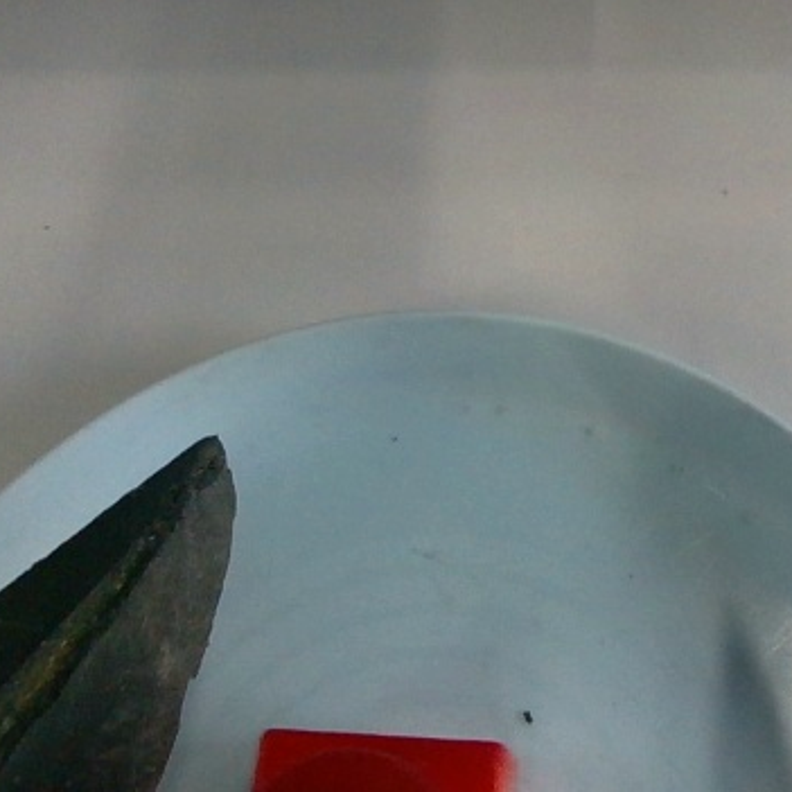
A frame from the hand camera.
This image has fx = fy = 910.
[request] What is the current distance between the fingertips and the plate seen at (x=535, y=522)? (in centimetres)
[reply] 6.3 cm
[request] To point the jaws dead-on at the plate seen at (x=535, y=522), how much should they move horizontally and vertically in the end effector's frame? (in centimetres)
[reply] left by 0.8 cm, down by 4.9 cm
